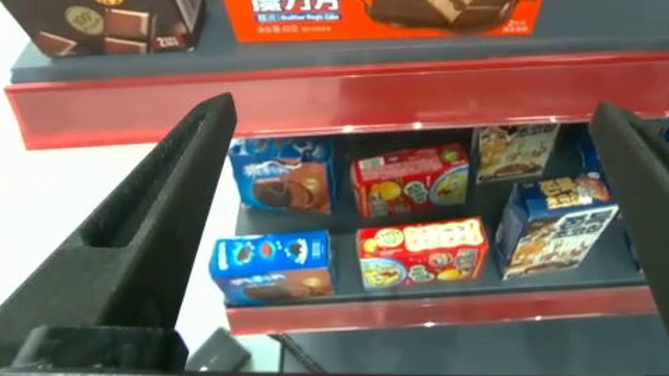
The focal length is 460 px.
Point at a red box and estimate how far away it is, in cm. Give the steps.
Position in the image: (419, 253)
Endpoints: (360, 259), (488, 246)
Size in pixels = sqrt((488 - 360)**2 + (259 - 246)**2) = 129 px
Physical size ~ 15.2 cm
Distance from the camera = focal length * physical size / size in pixels = 460 * 15.2 / 129 = 54.2 cm
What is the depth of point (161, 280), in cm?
8.5
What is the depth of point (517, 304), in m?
0.587
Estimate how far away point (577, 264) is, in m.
0.589
